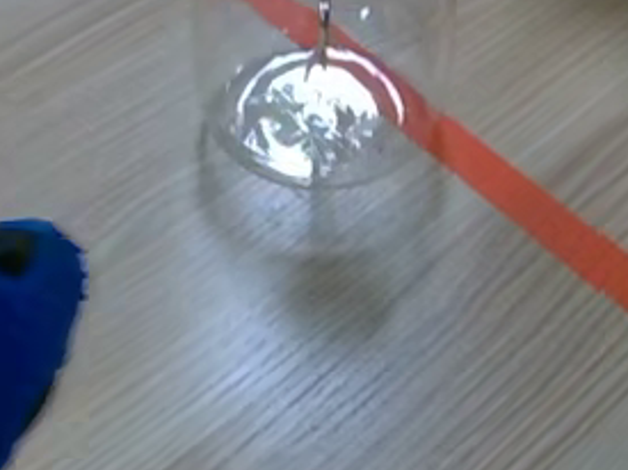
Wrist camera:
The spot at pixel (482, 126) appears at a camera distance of 35.6 cm.
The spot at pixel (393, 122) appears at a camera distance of 32.1 cm.
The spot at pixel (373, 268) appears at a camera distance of 31.8 cm.
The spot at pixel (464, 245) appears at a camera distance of 32.5 cm.
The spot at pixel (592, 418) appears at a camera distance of 28.8 cm.
